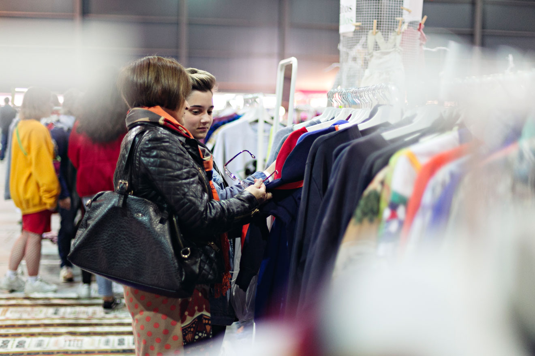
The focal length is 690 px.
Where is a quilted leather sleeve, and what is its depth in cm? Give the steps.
Position in the image: (182, 185)
Edge pixels: (125, 140), (232, 225)
Apparent size = √((232 - 125)² + (225 - 140)²) = 137 px
Actual size ≈ 43.2 cm
Depth = focal length × actual size / apparent size = 690 × 43.2 / 137 = 217.6 cm
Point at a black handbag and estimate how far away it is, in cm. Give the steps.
Position in the image: (141, 244)
Edge pixels: (85, 214), (220, 281)
Apparent size = √((220 - 85)² + (281 - 214)²) = 151 px
Actual size ≈ 47.8 cm
Depth = focal length × actual size / apparent size = 690 × 47.8 / 151 = 218.4 cm
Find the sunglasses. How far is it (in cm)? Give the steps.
Position in the image: (234, 175)
Edge pixels: (223, 165), (277, 172)
Apparent size = √((277 - 223)² + (172 - 165)²) = 54 px
Actual size ≈ 20.3 cm
Depth = focal length × actual size / apparent size = 690 × 20.3 / 54 = 259.4 cm
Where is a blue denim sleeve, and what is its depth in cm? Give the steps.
Position in the image: (234, 187)
Edge pixels: (215, 188), (266, 177)
Apparent size = √((266 - 215)² + (188 - 177)²) = 52 px
Actual size ≈ 18.8 cm
Depth = focal length × actual size / apparent size = 690 × 18.8 / 52 = 249.5 cm
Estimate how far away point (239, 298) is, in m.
2.483
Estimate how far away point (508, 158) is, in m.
1.708
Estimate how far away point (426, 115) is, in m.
2.035
